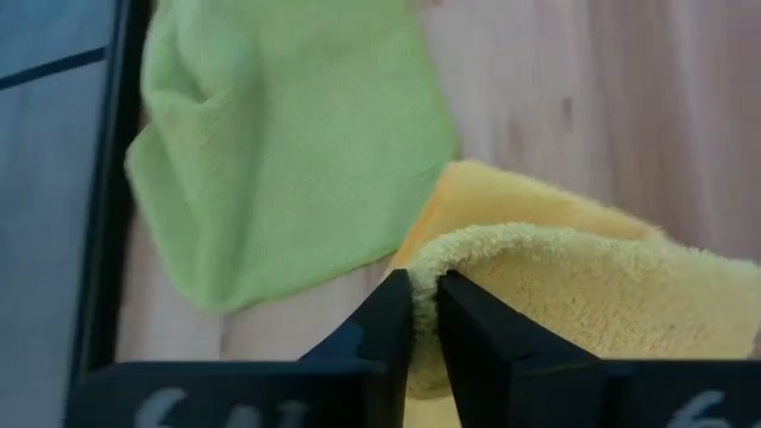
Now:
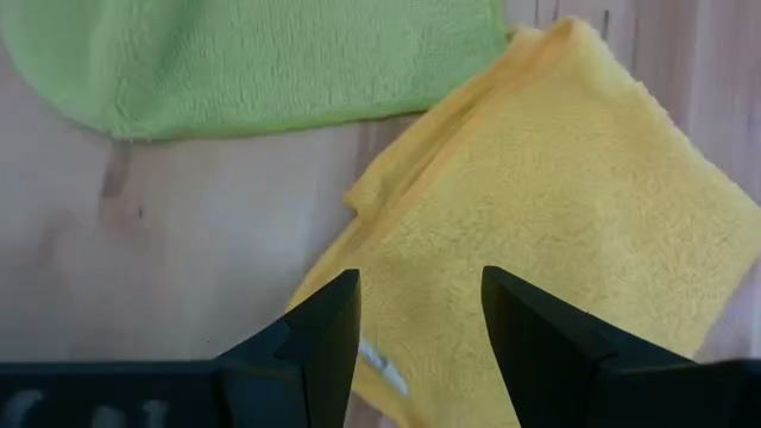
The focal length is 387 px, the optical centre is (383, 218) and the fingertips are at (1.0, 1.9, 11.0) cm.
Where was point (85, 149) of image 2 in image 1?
[204, 323]
